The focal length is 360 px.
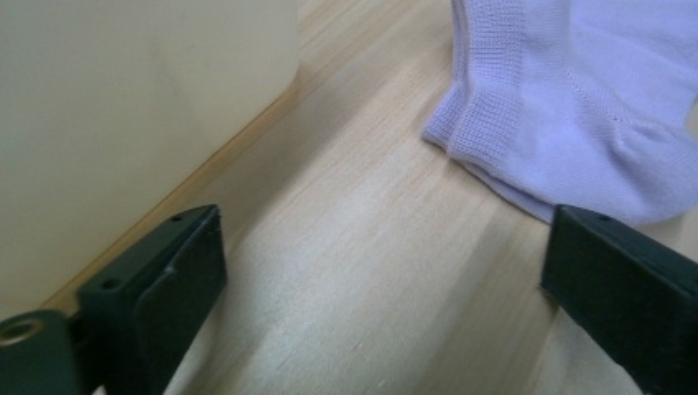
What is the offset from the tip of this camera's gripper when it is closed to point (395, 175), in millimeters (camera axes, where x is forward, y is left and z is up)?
(0, -5, 15)

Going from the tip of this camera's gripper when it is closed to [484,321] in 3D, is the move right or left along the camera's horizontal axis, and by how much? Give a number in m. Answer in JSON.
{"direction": "right", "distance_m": 0.026}

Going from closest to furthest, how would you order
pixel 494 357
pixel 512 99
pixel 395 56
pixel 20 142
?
pixel 20 142 → pixel 494 357 → pixel 512 99 → pixel 395 56

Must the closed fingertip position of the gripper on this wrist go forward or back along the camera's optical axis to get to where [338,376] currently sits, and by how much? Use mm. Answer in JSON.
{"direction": "back", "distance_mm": 26}

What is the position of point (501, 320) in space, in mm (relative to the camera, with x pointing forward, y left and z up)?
(94, -40, -32)

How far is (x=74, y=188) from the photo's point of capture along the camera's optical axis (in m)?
0.08

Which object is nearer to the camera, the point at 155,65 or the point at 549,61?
the point at 155,65

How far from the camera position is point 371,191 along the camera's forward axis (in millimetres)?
111

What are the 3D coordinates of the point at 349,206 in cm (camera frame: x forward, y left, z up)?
(10.9, 0.0, -0.3)

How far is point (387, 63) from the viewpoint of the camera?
137mm

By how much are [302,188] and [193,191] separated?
0.03 meters

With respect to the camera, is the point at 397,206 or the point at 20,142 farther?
the point at 397,206

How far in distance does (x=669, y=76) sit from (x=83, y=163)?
0.601 feet

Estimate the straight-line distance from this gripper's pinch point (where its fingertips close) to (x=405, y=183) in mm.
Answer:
14

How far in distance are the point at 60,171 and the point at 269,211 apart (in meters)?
0.05

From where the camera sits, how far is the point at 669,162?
9.4 centimetres

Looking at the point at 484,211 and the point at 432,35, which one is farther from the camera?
the point at 432,35

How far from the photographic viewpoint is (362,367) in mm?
89

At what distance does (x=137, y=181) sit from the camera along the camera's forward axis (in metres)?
0.09

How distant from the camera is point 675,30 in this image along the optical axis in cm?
13.4

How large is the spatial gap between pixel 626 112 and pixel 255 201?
0.12 m

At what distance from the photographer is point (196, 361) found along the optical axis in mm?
89

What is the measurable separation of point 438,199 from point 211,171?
0.236 feet

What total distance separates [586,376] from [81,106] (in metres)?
0.13

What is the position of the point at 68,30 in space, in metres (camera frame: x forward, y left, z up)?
(0.061, 0.048, 0.029)

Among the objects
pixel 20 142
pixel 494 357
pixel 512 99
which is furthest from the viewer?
pixel 512 99

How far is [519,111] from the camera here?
111 mm
